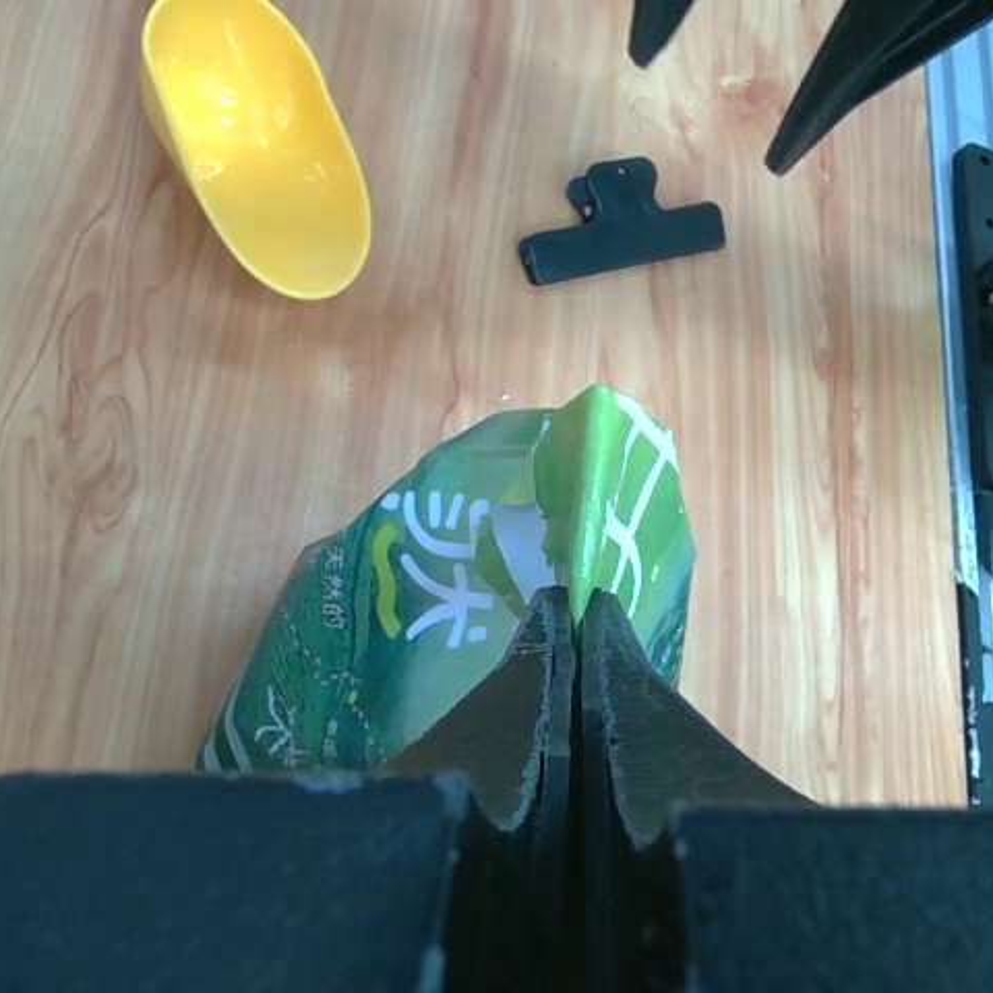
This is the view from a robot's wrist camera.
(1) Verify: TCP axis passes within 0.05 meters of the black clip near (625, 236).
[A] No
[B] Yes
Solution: A
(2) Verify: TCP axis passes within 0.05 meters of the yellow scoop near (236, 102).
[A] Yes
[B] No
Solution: B
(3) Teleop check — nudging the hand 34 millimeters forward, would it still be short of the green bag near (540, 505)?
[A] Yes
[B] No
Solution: B
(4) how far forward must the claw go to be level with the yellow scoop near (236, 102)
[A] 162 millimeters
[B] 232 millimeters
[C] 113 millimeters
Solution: B
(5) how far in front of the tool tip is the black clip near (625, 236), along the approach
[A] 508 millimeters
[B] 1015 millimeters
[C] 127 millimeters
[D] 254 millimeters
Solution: D
